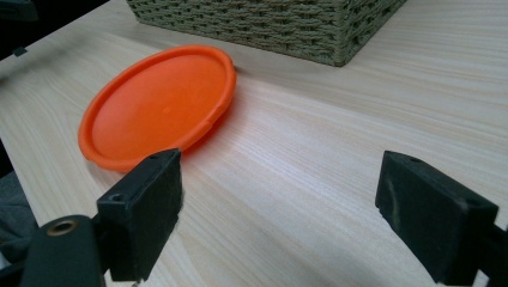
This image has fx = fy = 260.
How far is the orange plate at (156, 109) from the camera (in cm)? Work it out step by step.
Physical size ≈ 14.5 cm
Edge pixels: (78, 136), (235, 77)
Apparent size = √((235 - 78)² + (136 - 77)²) = 168 px
Depth = focal length · physical size / apparent size = 260 · 14.5 / 168 = 22.4 cm
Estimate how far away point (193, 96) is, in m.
0.243
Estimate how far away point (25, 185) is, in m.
0.233
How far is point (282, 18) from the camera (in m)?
0.229
